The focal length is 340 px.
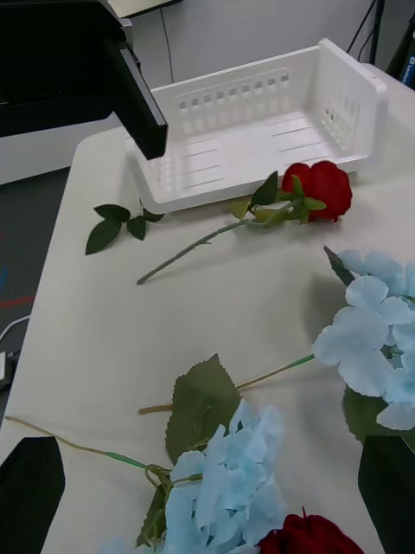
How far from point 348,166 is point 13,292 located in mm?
1675

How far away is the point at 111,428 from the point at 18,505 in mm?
288

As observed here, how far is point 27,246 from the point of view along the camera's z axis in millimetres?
1923

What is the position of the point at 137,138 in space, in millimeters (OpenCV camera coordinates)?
(-34, -72, 175)

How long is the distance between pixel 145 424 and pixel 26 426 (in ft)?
0.450

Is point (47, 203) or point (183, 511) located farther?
point (47, 203)

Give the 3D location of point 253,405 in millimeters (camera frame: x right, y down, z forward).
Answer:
(49, 123, 329)

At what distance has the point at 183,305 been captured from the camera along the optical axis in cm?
42.9

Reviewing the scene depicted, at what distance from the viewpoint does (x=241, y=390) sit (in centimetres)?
34.1

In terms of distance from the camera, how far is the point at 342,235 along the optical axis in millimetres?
452

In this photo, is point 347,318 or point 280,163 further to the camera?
point 280,163

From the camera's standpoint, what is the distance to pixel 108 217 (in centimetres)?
55.7

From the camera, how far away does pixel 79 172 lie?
28.54 inches

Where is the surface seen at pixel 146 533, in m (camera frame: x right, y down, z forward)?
(-0.044, 0.199, 0.262)

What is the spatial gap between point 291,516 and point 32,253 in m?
1.945

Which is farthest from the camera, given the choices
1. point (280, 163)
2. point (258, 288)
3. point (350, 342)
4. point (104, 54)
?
point (280, 163)

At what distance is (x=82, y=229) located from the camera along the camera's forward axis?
1.915 ft

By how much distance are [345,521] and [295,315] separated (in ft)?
0.632

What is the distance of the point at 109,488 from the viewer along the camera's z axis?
307mm

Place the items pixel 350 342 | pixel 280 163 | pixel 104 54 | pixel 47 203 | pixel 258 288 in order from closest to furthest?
pixel 104 54, pixel 350 342, pixel 258 288, pixel 280 163, pixel 47 203

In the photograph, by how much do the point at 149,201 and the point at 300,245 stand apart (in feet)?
0.749

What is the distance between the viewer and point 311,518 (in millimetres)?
229

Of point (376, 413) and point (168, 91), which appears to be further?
point (168, 91)
